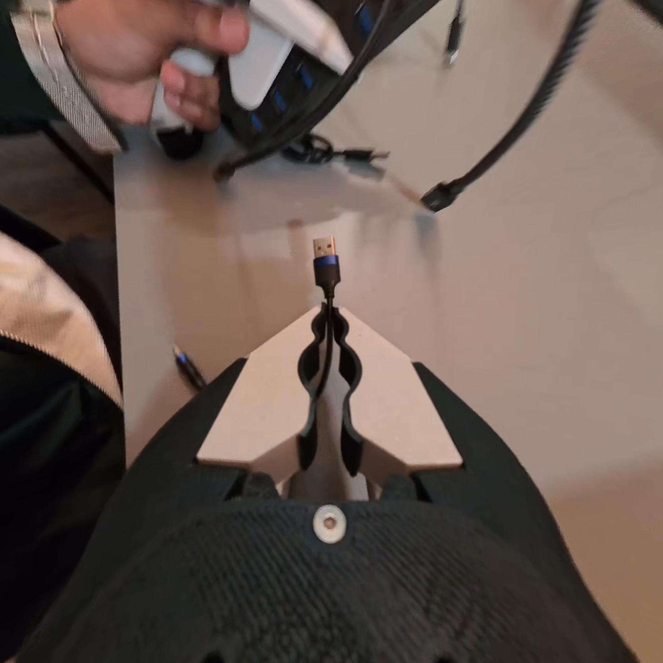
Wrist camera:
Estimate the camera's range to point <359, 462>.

0.075 m

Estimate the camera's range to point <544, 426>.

0.165 m

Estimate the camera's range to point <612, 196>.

0.225 m

